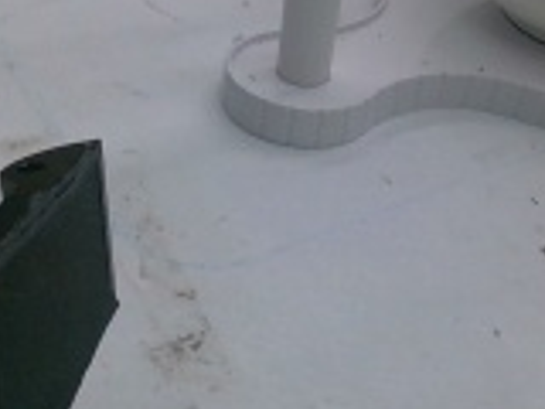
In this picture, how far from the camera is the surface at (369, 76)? Looks like 28.1 centimetres.
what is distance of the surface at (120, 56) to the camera Looks like 30.0 centimetres.
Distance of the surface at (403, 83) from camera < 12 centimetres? no
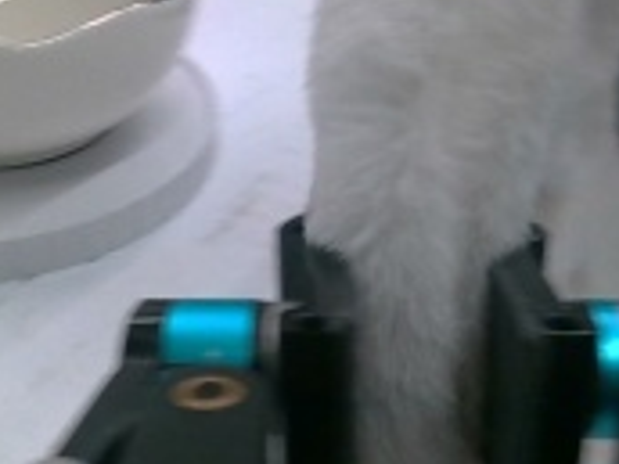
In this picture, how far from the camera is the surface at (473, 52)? Looks like 9.3 centimetres.
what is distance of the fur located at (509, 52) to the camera Looks like 9.3 centimetres.
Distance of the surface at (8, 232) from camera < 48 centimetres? yes
